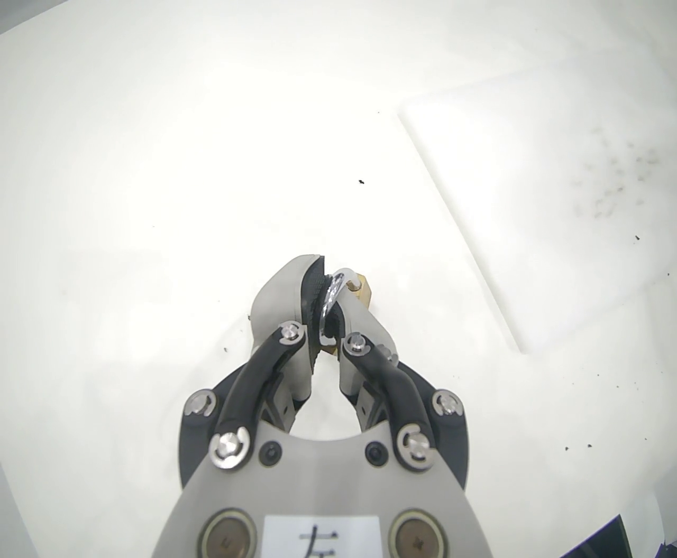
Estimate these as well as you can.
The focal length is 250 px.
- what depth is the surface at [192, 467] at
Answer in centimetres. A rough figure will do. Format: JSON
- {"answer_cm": 6}
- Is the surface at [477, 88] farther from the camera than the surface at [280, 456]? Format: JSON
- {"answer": true}
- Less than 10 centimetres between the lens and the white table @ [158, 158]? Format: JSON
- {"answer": false}
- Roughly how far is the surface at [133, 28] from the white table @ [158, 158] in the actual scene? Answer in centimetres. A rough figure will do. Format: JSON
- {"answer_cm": 13}
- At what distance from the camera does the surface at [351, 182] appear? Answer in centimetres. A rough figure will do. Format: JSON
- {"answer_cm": 18}
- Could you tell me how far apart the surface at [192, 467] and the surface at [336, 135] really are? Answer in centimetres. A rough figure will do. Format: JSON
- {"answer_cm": 20}
